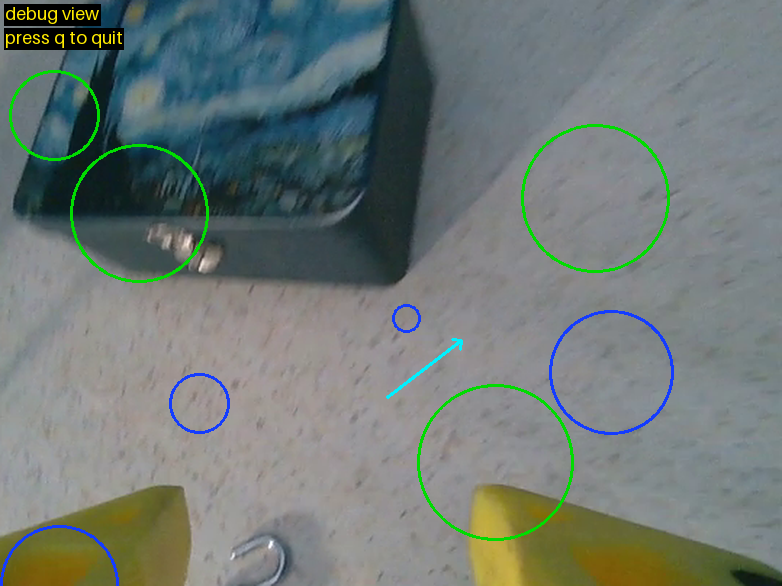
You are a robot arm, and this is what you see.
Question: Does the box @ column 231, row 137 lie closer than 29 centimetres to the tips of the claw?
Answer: Yes.

